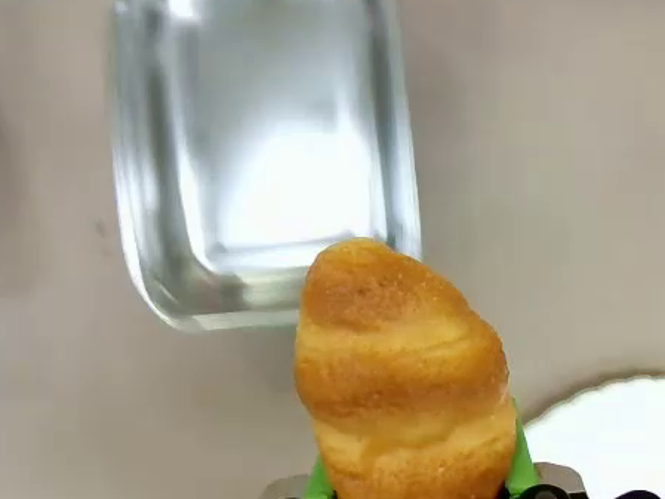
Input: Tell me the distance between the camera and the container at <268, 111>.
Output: 0.274 m
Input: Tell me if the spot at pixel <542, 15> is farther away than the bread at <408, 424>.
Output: yes
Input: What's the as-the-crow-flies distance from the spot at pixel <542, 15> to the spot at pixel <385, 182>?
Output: 0.130 m
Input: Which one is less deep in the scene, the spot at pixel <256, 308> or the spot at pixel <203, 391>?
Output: the spot at pixel <256, 308>
